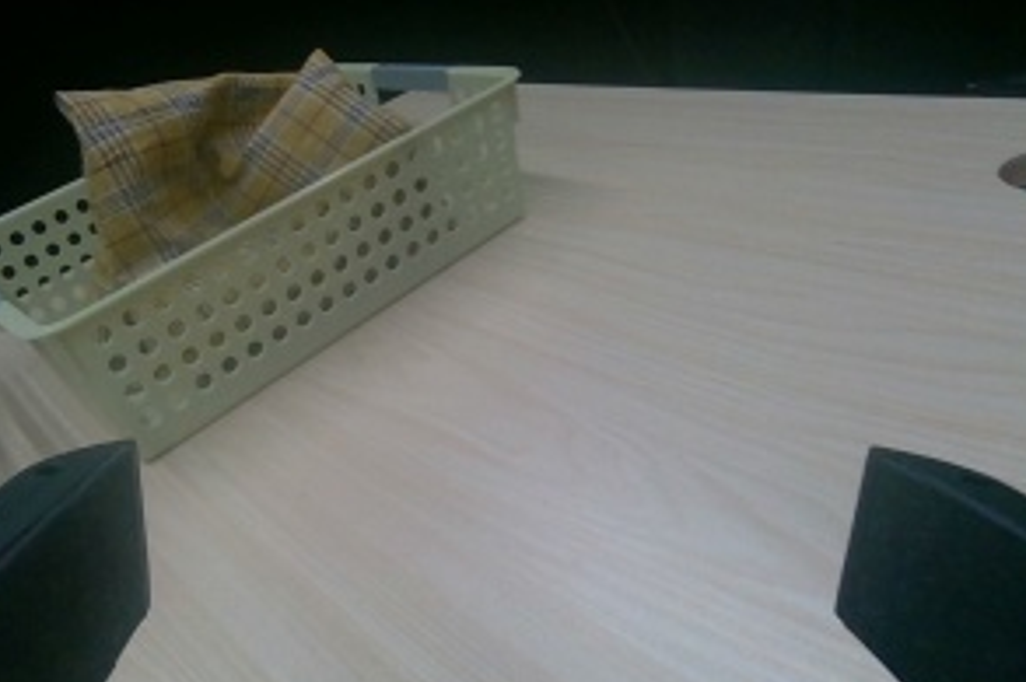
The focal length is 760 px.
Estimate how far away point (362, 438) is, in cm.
33.7
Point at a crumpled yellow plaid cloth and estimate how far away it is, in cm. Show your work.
Location: (204, 141)
Opposite edges: (88, 192), (401, 134)
Size in the image = sqrt((401 - 88)**2 + (192 - 134)**2) = 318 px
Actual size ~ 15.2 cm
Distance from the camera = focal length * actual size / size in the image = 760 * 15.2 / 318 = 36.3 cm
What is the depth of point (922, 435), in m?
0.255
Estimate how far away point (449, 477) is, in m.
0.302
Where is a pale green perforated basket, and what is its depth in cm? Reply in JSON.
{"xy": [253, 327], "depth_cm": 37.0}
